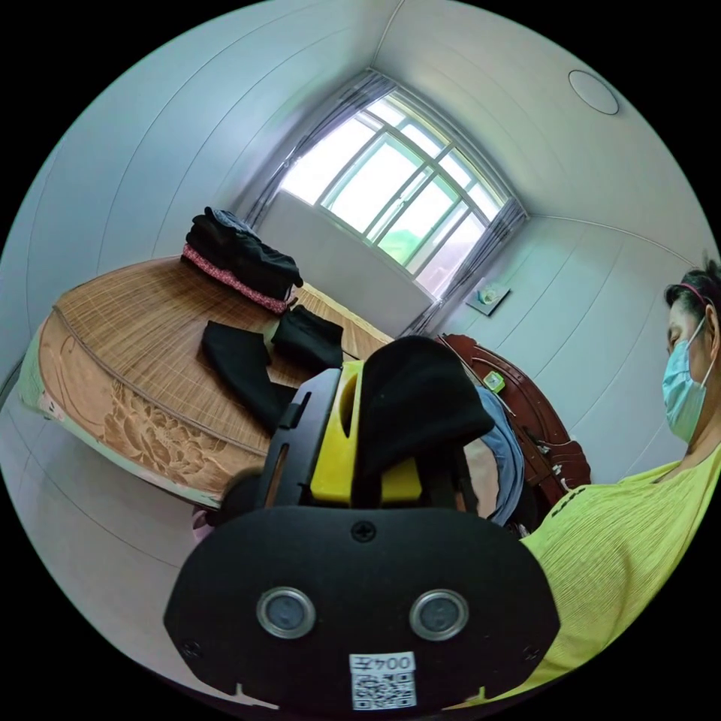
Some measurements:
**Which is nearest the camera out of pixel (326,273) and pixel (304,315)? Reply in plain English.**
Of pixel (326,273) and pixel (304,315), the camera is closer to pixel (304,315).

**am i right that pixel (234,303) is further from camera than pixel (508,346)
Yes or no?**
no

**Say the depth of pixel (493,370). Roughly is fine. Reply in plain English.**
The camera sees pixel (493,370) at a depth of 2.9 m.

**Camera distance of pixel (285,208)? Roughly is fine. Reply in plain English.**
From where the picture was taken, pixel (285,208) is about 3.0 m away.

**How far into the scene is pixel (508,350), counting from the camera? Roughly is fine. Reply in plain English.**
The scene depth at pixel (508,350) is 3.0 m.

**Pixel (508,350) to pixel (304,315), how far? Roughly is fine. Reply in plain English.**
The estimated distance from pixel (304,315) to pixel (508,350) is 3.2 m.

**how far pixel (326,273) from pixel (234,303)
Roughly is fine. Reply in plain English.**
Straight-line distance, pixel (326,273) to pixel (234,303): 2.9 m.

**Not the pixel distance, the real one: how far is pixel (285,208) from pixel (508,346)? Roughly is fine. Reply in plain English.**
Going straight from pixel (285,208) to pixel (508,346) covers 4.5 m.

